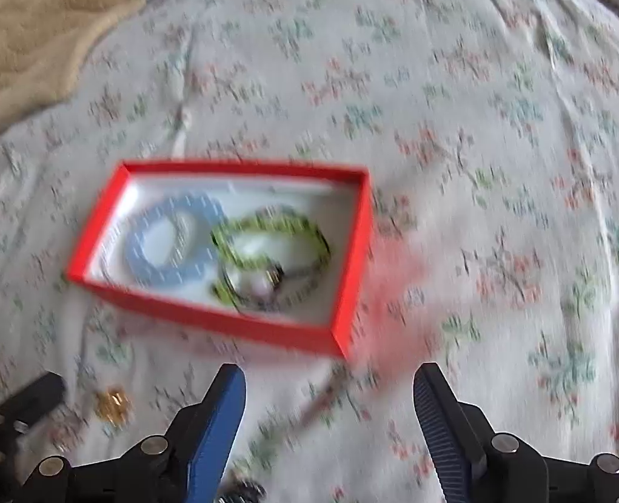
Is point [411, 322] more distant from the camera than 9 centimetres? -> yes
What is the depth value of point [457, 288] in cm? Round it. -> about 21 centimetres
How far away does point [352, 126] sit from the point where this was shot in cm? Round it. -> about 28 centimetres
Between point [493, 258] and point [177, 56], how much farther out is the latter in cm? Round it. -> about 14 centimetres
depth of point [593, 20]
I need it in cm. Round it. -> about 26 centimetres
